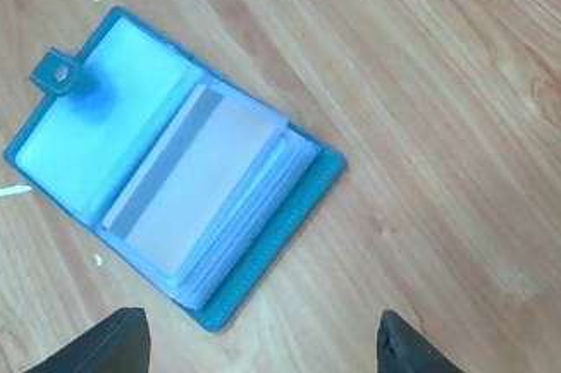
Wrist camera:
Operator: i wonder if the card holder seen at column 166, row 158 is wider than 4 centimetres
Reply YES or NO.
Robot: YES
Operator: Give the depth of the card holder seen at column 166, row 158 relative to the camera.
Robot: 36.2 centimetres
